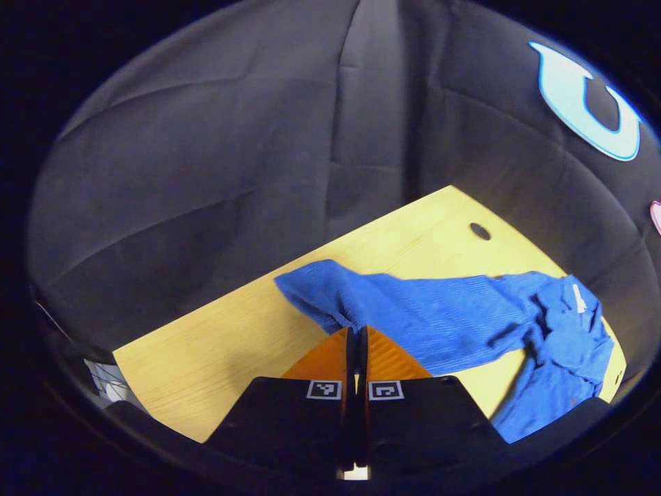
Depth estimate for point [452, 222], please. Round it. Seen from the camera, point [452, 222] lies at a depth of 15 in.
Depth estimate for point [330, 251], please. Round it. Seen from the camera, point [330, 251] lies at a depth of 12 in.
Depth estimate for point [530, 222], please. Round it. Seen from the camera, point [530, 222] lies at a depth of 14 in.
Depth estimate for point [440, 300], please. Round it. Seen from the camera, point [440, 300] lies at a depth of 10 in.
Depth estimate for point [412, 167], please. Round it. Seen from the camera, point [412, 167] lies at a depth of 24 in.
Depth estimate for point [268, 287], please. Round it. Seen from the camera, point [268, 287] lies at a depth of 10 in.
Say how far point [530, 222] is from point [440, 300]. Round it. From point [530, 222] to point [440, 300] it is 15 in.
